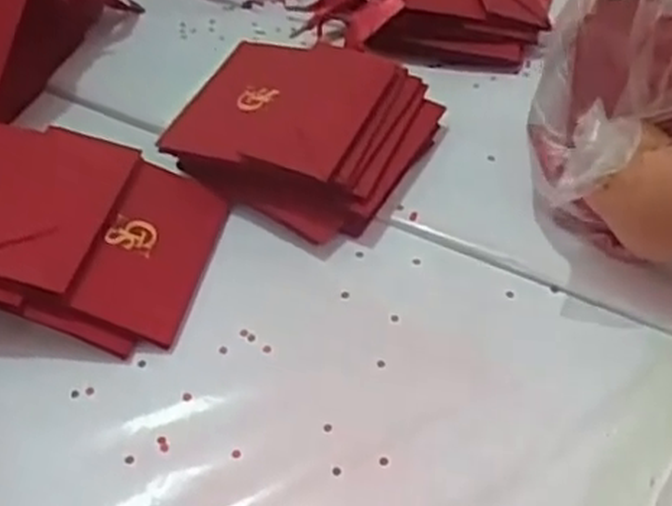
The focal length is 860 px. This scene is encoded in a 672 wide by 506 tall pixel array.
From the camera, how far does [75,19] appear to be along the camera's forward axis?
726mm

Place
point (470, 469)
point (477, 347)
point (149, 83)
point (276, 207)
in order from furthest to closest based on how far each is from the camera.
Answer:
point (149, 83) → point (276, 207) → point (477, 347) → point (470, 469)

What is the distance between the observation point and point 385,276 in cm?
58.9

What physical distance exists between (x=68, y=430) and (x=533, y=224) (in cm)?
33.9

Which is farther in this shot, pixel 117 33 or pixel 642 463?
pixel 117 33

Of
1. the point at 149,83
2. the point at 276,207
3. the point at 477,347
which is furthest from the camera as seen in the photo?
the point at 149,83

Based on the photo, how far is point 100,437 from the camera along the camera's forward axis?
1.648 ft

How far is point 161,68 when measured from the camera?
2.454 ft

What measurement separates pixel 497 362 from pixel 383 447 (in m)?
0.098

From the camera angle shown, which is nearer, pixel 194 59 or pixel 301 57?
pixel 301 57

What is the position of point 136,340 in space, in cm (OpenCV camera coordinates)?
(-12.4, 5.4, 53.8)

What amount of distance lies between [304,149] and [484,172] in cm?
14.7

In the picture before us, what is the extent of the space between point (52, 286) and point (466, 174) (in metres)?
0.310

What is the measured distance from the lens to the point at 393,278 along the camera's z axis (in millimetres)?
589

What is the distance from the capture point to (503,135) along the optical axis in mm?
687

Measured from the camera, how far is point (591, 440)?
504 millimetres

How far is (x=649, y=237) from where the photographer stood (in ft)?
1.747

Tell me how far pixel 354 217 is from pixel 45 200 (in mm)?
206

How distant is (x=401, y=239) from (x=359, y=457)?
179mm

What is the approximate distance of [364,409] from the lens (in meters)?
0.517

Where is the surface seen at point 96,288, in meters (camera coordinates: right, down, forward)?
(-0.151, 0.022, 0.543)

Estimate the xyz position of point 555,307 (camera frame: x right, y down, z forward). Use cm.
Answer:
(14.6, 3.6, 56.9)

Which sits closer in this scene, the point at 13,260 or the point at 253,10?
the point at 13,260
